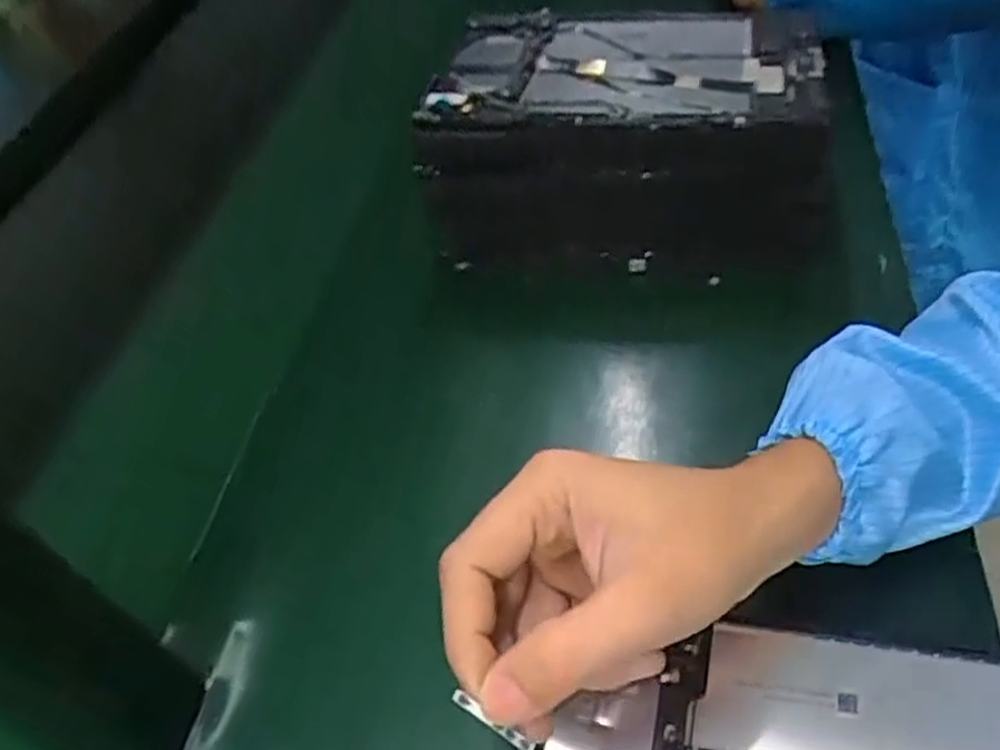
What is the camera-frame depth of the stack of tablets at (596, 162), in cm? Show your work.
Opposite edges: (414, 144), (829, 146)
True size across the view ≈ 27.8 cm
Size in pixels = √((829 - 414)² + (146 - 144)²) = 415 px
Focal length ≈ 800 px
Distance = focal length · true size / size in pixels = 800 · 27.8 / 415 = 53.6 cm
